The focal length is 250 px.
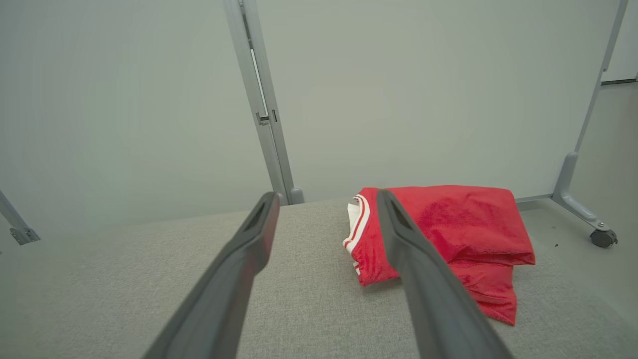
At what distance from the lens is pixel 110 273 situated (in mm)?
374

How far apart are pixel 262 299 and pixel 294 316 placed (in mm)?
47

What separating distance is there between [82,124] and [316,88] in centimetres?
68.0

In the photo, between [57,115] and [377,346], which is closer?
[377,346]

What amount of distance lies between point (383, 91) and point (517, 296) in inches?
21.87

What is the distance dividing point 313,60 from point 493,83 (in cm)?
50.0

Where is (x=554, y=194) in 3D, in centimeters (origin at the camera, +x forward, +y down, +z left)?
(83.9, 5.8, -83.5)

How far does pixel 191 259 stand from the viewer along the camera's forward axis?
14.84 inches

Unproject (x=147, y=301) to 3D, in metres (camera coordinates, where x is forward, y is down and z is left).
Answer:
(0.313, 0.161, 0.222)

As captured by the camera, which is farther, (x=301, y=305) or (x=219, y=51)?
(x=219, y=51)

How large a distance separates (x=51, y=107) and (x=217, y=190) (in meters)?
0.51

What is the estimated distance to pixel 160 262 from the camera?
0.38 metres

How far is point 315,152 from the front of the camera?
74.8cm

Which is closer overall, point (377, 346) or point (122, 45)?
point (377, 346)

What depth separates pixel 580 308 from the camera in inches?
9.30

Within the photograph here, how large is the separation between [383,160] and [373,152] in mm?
44

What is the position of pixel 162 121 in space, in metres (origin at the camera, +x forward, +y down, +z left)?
(0.684, -0.158, 0.437)

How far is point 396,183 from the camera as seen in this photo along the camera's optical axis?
0.80m

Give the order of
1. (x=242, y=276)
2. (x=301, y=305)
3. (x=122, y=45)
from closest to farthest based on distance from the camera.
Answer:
(x=242, y=276) < (x=301, y=305) < (x=122, y=45)

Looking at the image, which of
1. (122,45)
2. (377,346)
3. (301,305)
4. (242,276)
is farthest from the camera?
(122,45)

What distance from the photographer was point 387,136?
730mm

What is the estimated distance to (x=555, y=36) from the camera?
0.61m

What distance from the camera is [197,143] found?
0.71 metres
